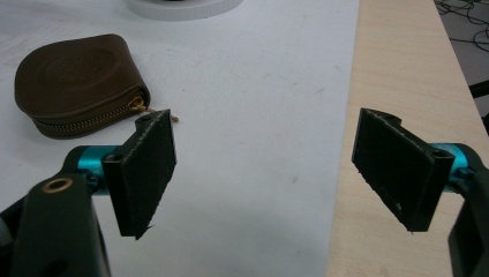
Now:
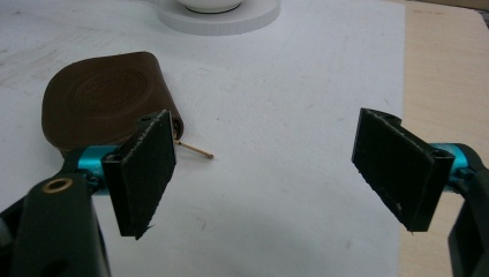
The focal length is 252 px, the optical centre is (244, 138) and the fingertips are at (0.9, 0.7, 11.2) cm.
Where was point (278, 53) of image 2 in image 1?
[241, 33]
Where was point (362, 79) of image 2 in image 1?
[316, 50]
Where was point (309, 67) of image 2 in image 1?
[269, 43]
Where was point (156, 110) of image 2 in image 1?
[125, 83]
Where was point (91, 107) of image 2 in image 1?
[62, 81]
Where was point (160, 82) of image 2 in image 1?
[128, 60]
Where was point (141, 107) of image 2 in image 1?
[109, 79]
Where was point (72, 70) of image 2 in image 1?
[42, 52]
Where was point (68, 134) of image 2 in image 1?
[41, 104]
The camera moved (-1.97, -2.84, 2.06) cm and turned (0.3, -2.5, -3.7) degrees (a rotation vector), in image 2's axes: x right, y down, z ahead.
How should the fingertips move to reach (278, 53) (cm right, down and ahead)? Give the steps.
Same point in image 1: (241, 33)
Lens distortion: small
Without the rotation = (241, 33) rotated by (-0.3, 2.5, 3.7) degrees = (259, 35)
Parallax in x = 259 − 278 = -19 px
Pixels from centre = 259 − 244 = 15 px
Depth = (focal length × move right − pixels from centre × move ahead) / parallax = (252 × (-1.97) − 15 × 2.06) / (-19) = (-496.44 − 30.9) / (-19) = -527.34 / (-19) = 27.8 cm
Right of the camera = (x − centre x) × depth / focal length = (278 − 244) × 27.8 / 252 = 3.8 cm
Down from the camera = (y − centre y) × depth / focal length = (53 − 138) × 27.8 / 252 = -9.4 cm
Offset = (right, down, depth) − fingertips = (3.8, -9.4, 27.8) − (0.9, 0.7, 11.2) = (2.9, -10.1, 16.6) cm
Between the fingers? no
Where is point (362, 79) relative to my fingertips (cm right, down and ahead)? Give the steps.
Same point in image 1: (316, 50)
Lens distortion: small
Without the rotation = (316, 50) rotated by (-0.3, 2.5, 3.7) degrees = (333, 55)
Parallax in x = 333 − 362 = -29 px
Pixels from centre = 333 − 244 = 89 px
Depth = (focal length × move right − pixels from centre × move ahead) / parallax = (252 × (-1.97) − 89 × 2.06) / (-29) = (-496.44 − 183.34) / (-29) = -679.78 / (-29) = 23.4 cm
Right of the camera = (x − centre x) × depth / focal length = (362 − 244) × 23.4 / 252 = 11.0 cm
Down from the camera = (y − centre y) × depth / focal length = (79 − 138) × 23.4 / 252 = -5.5 cm
Offset = (right, down, depth) − fingertips = (11.0, -5.5, 23.4) − (0.9, 0.7, 11.2) = (10.1, -6.2, 12.2) cm
Between the fingers? no
